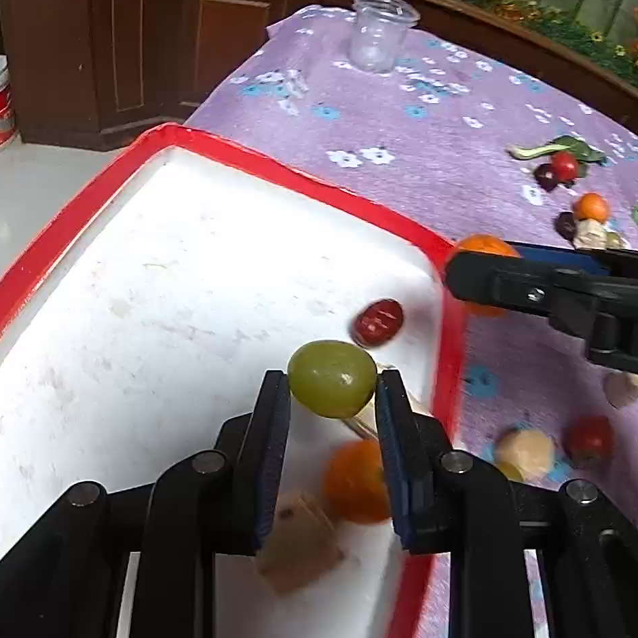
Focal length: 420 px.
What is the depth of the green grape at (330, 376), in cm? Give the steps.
True span ≈ 2.2 cm
Opposite edges: (325, 417), (336, 341)
Apparent span = √((336 − 325)² + (417 − 341)²) = 77 px
Depth = focal length × true span ÷ apparent span = 420 × 2.2 ÷ 77 = 12.0 cm
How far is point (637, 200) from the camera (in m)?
0.444
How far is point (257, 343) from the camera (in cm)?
19.4
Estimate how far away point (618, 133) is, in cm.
59.7
